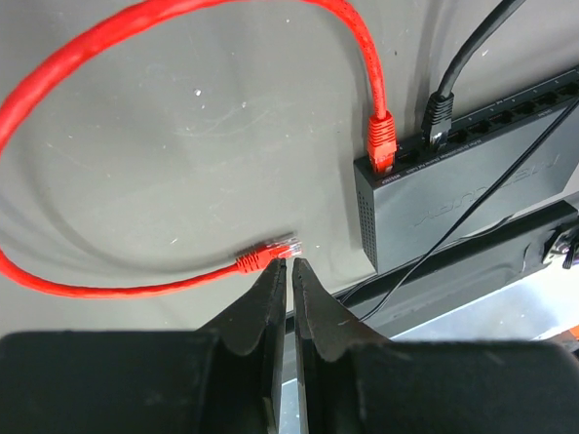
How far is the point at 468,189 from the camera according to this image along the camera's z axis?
0.246 metres

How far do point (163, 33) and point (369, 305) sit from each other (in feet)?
1.013

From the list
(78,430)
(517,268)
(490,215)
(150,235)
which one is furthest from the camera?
(517,268)

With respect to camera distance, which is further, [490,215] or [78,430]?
[490,215]

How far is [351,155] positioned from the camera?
0.221 meters

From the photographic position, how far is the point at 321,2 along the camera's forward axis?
0.122m

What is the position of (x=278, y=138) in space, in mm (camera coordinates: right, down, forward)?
(-6, -40, 193)

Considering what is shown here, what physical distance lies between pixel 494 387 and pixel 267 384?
49 millimetres

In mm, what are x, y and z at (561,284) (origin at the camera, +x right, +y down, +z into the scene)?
(414, 102, 575)

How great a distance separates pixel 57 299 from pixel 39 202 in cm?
7.9

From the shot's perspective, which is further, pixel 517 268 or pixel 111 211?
pixel 517 268

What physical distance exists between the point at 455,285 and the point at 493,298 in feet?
0.418

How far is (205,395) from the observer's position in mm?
37

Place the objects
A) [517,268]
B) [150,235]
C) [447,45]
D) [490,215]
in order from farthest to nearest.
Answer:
[517,268] → [490,215] → [150,235] → [447,45]

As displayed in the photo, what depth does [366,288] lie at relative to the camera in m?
0.373

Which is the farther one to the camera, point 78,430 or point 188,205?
point 188,205

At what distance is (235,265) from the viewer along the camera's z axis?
0.251m

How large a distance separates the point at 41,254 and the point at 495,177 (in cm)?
27.1

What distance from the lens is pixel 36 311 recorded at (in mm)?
222

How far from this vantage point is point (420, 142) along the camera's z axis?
222 mm

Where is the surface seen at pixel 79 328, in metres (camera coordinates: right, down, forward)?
(-0.140, 0.074, 0.249)

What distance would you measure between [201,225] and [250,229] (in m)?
0.032

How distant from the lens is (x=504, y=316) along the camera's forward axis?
593 millimetres
